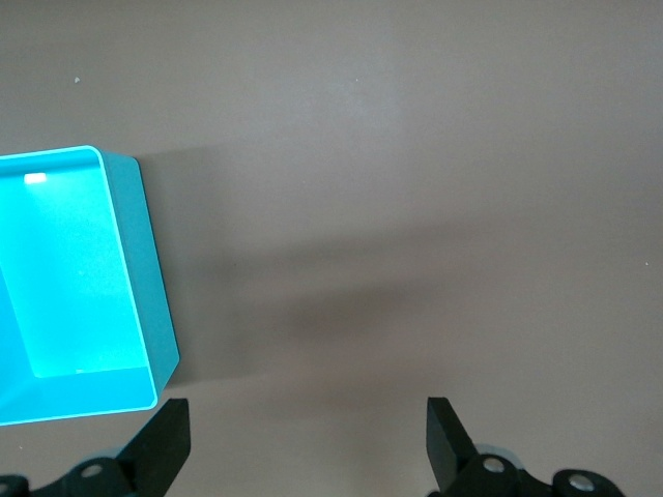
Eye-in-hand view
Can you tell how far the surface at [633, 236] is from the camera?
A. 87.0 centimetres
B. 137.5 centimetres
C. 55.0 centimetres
C
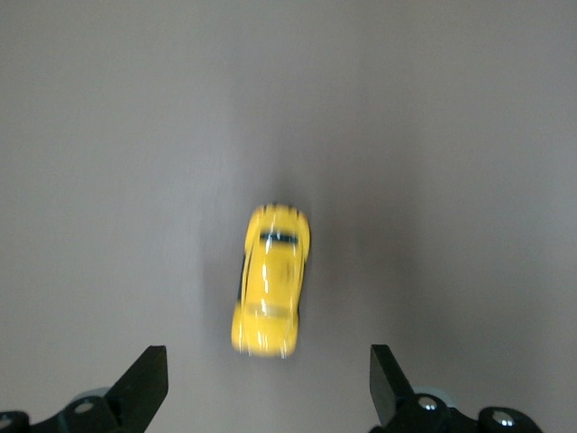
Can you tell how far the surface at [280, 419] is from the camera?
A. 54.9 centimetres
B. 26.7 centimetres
B
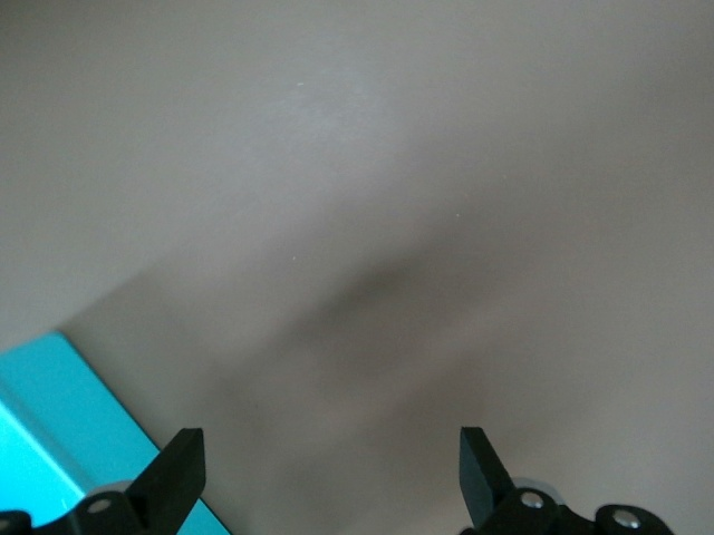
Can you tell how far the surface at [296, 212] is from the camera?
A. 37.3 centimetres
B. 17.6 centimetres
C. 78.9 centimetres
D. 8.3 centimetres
A
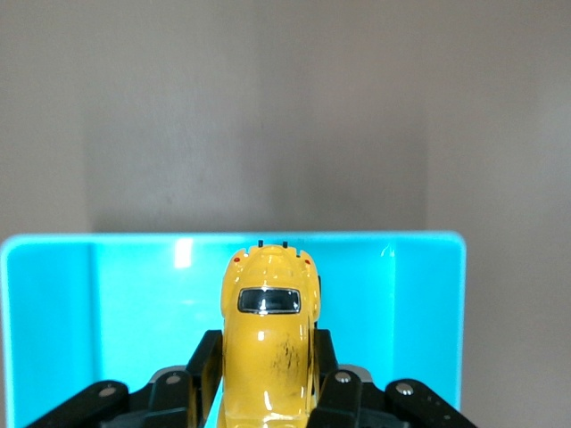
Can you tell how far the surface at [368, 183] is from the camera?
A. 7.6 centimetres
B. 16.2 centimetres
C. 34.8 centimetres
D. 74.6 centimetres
C
